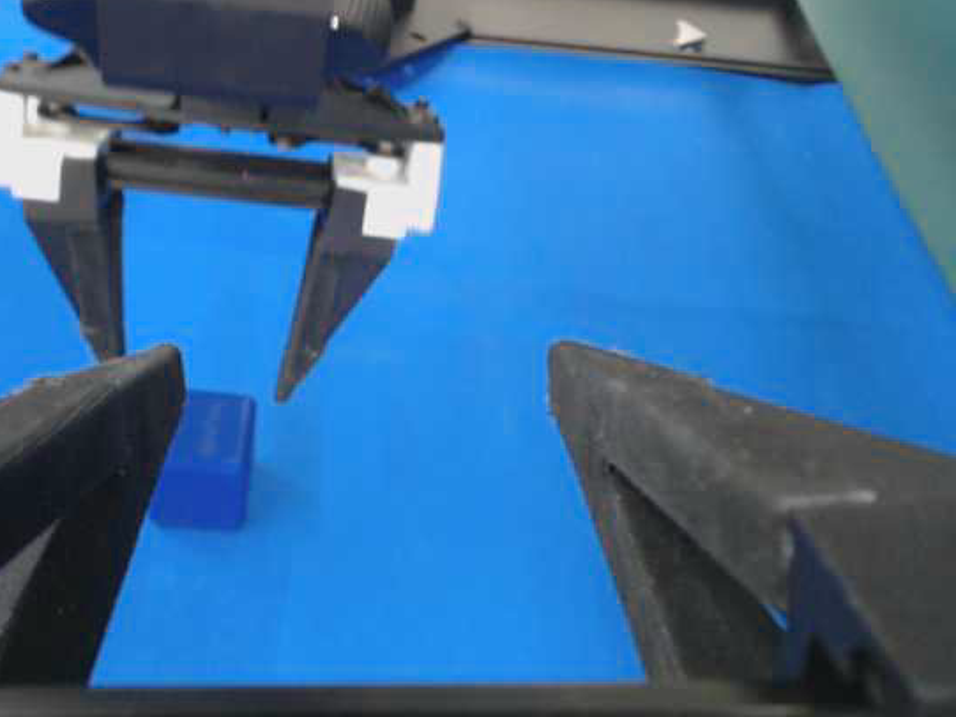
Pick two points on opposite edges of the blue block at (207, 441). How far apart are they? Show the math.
Actual size: about 5.2 cm
Opposite edges: (197, 527), (213, 393)
Size in the image = sqrt((213 - 197)^2 + (527 - 393)^2) = 135 px
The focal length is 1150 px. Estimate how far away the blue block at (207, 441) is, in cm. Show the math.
Distance = focal length * actual size / size in the image = 1150 * 5.2 / 135 = 44.3 cm
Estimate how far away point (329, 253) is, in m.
0.340
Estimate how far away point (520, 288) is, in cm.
59.4
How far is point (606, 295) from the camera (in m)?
0.599
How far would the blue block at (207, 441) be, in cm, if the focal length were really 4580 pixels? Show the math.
Distance = focal length * actual size / size in the image = 4580 * 5.2 / 135 = 176.4 cm
